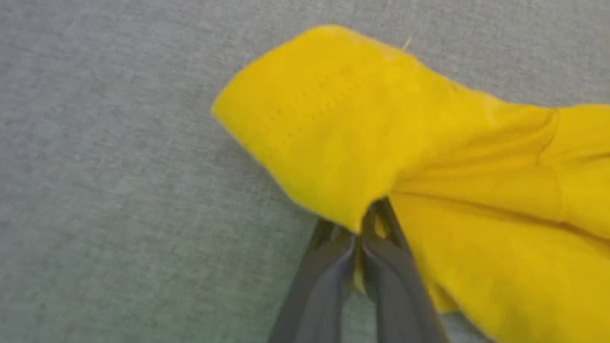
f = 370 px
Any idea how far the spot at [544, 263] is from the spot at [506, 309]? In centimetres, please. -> 2.0
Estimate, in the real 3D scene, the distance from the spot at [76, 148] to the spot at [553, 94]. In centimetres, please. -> 16.8
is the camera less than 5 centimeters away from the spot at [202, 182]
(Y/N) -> N
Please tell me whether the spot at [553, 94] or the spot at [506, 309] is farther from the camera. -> spot at [553, 94]
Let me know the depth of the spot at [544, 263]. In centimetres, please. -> 10.7
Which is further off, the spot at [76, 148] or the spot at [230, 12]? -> spot at [230, 12]
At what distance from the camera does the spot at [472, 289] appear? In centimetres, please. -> 10.5
